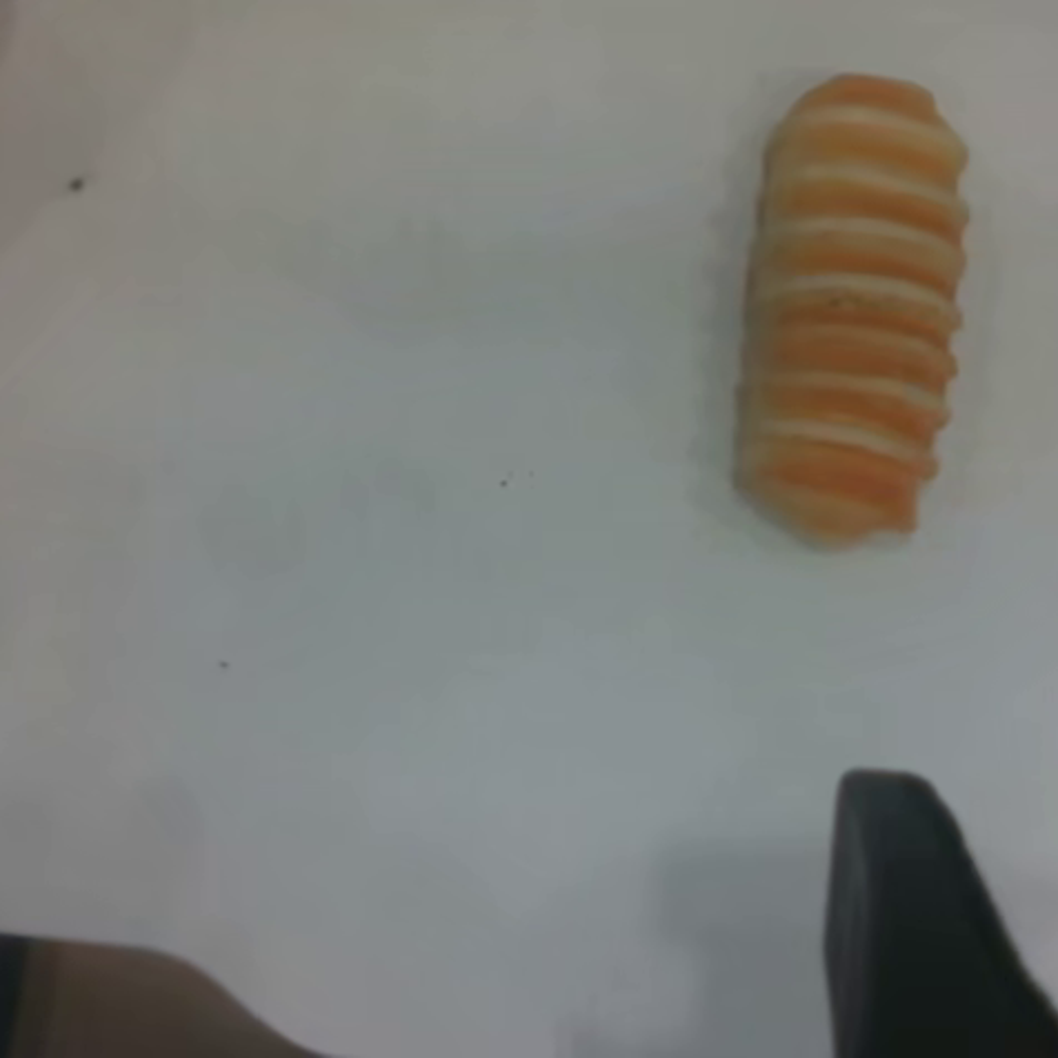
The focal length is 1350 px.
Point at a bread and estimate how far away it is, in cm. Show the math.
Position in the image: (856, 263)
Opposite edges: (830, 540), (878, 78)
Apparent span = sqrt((878 - 830)^2 + (540 - 78)^2) = 464 px
Real span ≈ 14.4 cm
Distance from the camera = focal length * real span / apparent span = 1350 * 14.4 / 464 = 41.9 cm
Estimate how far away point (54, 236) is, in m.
0.446
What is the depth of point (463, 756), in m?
0.404
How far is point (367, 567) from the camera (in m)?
0.418
